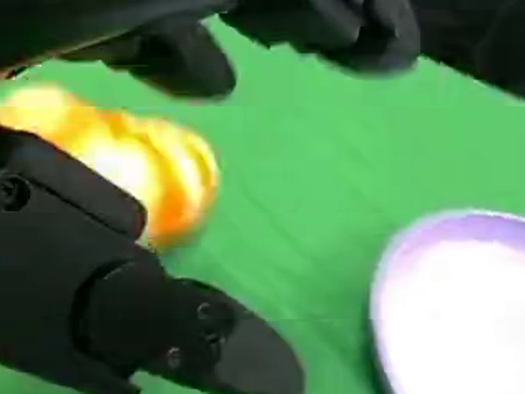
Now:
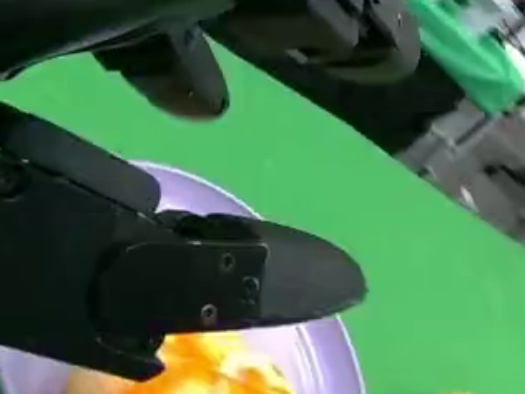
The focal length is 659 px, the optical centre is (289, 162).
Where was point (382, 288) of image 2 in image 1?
out of view
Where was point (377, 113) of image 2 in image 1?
out of view
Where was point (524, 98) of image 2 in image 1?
out of view
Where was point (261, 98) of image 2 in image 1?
out of view
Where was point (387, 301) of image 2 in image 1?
out of view
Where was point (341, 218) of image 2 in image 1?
out of view
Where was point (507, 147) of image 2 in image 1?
out of view
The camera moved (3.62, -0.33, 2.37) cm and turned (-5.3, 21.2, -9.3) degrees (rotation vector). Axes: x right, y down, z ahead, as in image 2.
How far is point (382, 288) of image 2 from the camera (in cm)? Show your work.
Match in image 1: out of view, so can't triangulate
Depth by eye ≈ 48.5 cm
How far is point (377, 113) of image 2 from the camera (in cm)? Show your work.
Match in image 1: out of view, so can't triangulate
Depth by eye ≈ 100.2 cm
